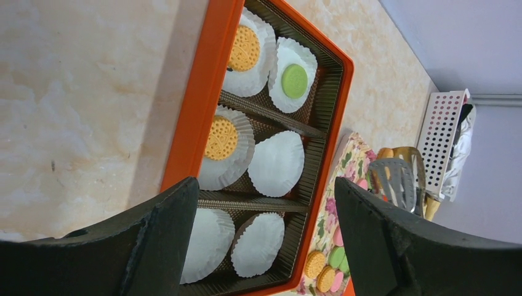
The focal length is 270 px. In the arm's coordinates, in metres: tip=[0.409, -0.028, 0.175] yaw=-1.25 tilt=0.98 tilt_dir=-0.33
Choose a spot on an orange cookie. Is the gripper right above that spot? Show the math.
Orange cookie: at (221, 143)
Going straight down, the gripper lands at: (159, 150)
Offset right in the image ≈ 0.062 m
Offset up in the image ≈ 0.003 m
Image right, in the arm's axes = (cos(yaw), sin(yaw)) = (cos(-1.25), sin(-1.25)) = (0.315, -0.949)
Image up, in the arm's axes = (-sin(yaw), cos(yaw)) = (0.949, 0.315)
Move = offset right × image right + offset up × image up = 0.062 × (0.315, -0.949) + 0.003 × (0.949, 0.315) = (0.022, -0.058) m
New position = tip + move = (0.409, -0.028) + (0.022, -0.058) = (0.431, -0.086) m
Length of the move = √(0.022² + (-0.058)²) = 0.062 m
Lined up (within 0.02 m)? 0.062 ≥ 0.02, so no
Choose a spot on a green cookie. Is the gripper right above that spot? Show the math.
Green cookie: at (294, 78)
Going straight down, the gripper lands at: (159, 150)
Offset right in the image ≈ 0.180 m
Offset up in the image ≈ 0.080 m
Image right, in the arm's axes = (cos(yaw), sin(yaw)) = (cos(-1.25), sin(-1.25)) = (0.315, -0.949)
Image up, in the arm's axes = (-sin(yaw), cos(yaw)) = (0.949, 0.315)
Move = offset right × image right + offset up × image up = 0.180 × (0.315, -0.949) + 0.080 × (0.949, 0.315) = (0.133, -0.146) m
New position = tip + move = (0.409, -0.028) + (0.133, -0.146) = (0.542, -0.174) m
Length of the move = √(0.133² + (-0.146)²) = 0.197 m
Lined up (within 0.02 m)? 0.197 ≥ 0.02, so no
